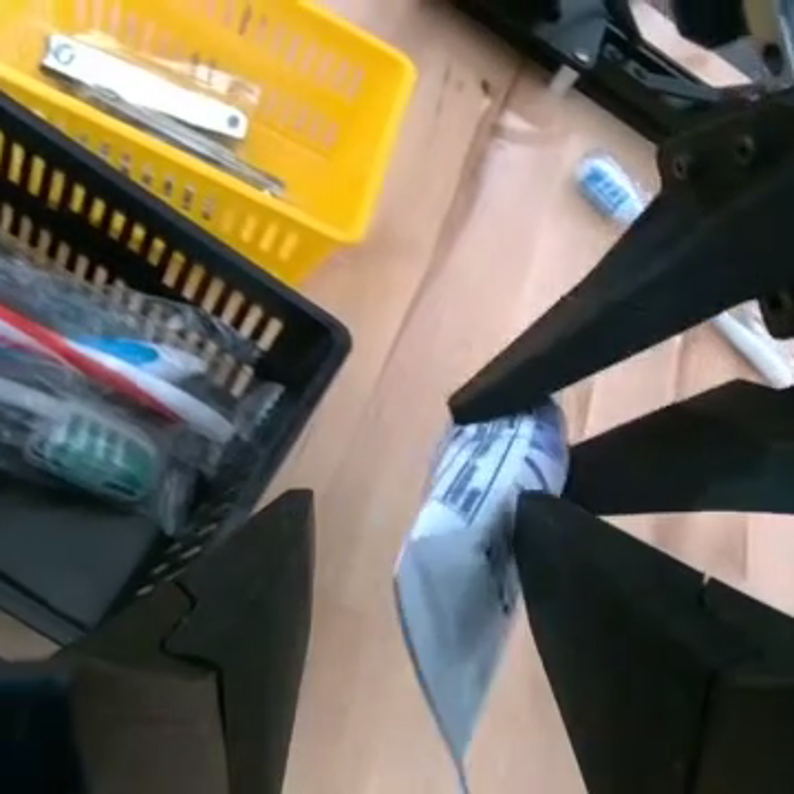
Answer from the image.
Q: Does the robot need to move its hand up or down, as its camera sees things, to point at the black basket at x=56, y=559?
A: down
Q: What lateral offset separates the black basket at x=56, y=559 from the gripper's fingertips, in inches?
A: left by 3.6 in
